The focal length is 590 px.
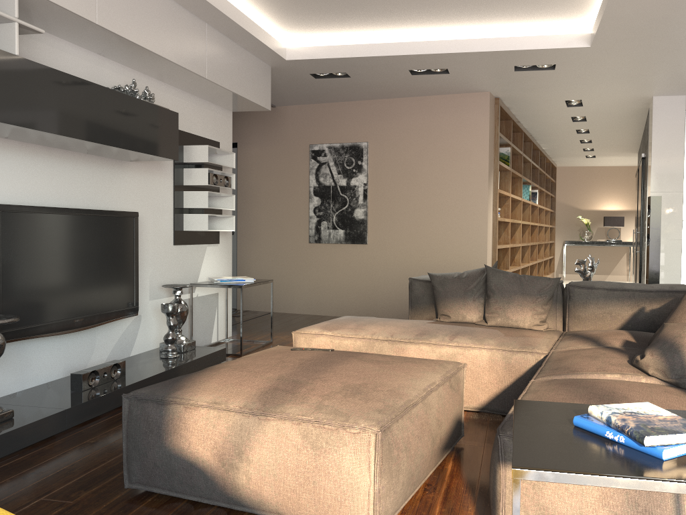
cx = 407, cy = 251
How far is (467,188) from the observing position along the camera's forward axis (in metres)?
6.36

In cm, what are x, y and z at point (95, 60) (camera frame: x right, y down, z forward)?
(-197, -120, 371)

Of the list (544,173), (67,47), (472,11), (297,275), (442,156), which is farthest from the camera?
(544,173)

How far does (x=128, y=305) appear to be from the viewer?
386 cm

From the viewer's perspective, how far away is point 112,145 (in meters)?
3.32

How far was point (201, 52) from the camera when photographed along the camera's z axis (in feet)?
13.9

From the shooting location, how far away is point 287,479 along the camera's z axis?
192cm

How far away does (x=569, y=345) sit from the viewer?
3.15 meters

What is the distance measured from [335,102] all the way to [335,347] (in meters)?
4.10

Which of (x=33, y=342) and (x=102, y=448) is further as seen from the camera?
(x=33, y=342)

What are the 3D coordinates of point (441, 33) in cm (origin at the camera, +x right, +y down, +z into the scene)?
(29, -185, 502)

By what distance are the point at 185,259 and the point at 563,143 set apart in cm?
685

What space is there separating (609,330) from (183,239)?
328cm

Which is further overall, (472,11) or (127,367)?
(472,11)

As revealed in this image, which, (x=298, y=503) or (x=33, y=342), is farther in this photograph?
(x=33, y=342)

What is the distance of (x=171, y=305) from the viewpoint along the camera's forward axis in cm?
404

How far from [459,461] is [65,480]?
1.59m

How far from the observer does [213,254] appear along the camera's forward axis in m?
5.19

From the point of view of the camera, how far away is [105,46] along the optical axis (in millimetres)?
3573

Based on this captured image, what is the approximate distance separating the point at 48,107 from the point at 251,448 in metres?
2.03

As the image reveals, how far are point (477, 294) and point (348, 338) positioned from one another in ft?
2.87

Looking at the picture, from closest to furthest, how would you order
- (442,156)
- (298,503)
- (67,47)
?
(298,503)
(67,47)
(442,156)

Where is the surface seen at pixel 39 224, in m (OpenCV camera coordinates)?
(-1.96, -0.15, 3.14)
